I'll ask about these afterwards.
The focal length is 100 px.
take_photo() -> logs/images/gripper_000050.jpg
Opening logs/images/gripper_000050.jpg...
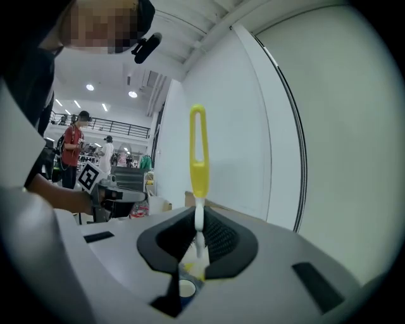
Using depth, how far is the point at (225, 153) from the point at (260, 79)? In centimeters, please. 39.3 cm
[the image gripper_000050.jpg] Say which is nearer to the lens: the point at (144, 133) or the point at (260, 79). The point at (260, 79)
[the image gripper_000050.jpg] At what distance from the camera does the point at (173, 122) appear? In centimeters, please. 127.7 cm
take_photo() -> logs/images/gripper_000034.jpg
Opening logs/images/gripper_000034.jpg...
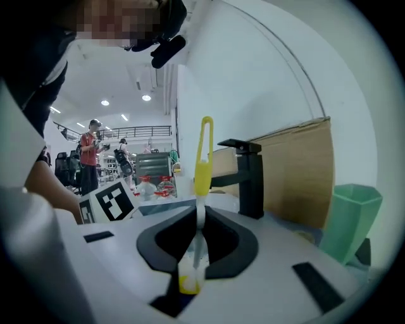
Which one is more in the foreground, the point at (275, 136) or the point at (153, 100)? The point at (275, 136)
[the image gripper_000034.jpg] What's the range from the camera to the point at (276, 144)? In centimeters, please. 20.7 cm
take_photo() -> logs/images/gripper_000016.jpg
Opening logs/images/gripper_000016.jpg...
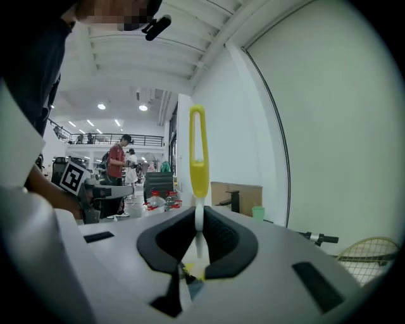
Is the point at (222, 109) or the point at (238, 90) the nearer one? The point at (238, 90)
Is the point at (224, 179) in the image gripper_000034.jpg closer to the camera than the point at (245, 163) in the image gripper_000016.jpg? Yes
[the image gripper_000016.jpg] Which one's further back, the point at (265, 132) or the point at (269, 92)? The point at (269, 92)
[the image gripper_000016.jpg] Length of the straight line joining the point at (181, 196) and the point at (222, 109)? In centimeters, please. 133.0 cm
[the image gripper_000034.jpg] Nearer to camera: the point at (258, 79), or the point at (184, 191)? The point at (258, 79)
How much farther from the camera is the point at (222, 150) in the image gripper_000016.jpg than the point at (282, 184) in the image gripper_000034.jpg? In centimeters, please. 71.1 cm
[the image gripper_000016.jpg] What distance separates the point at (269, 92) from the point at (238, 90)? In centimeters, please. 27.4 cm
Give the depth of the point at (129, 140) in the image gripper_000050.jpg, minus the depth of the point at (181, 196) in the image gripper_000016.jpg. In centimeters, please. 300.5 cm
